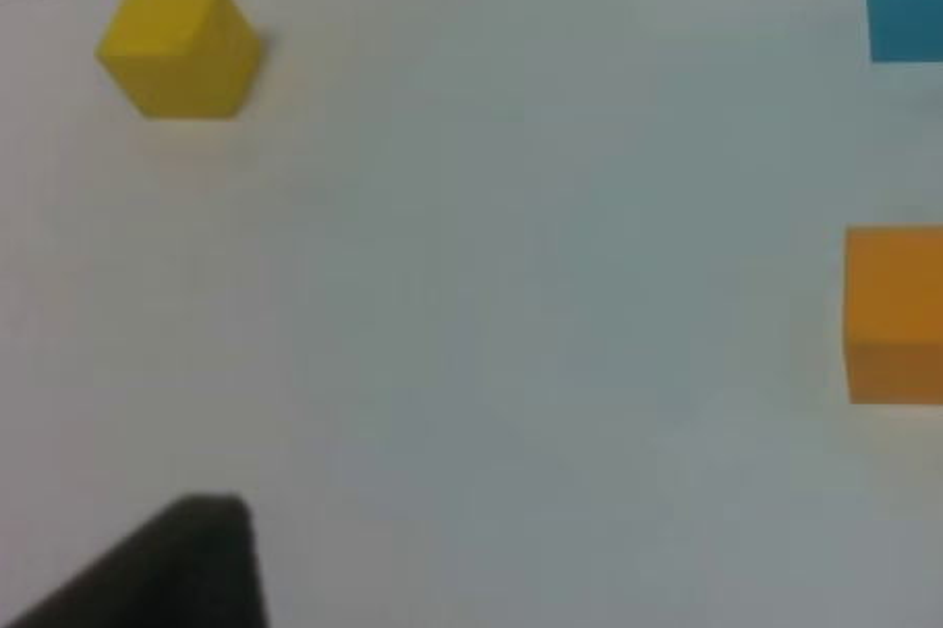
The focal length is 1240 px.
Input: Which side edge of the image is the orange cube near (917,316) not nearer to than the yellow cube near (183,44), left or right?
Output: Left
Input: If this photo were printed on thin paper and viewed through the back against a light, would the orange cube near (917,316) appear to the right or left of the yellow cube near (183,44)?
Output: Left
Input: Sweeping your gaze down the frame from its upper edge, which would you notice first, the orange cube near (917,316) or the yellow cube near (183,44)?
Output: The yellow cube
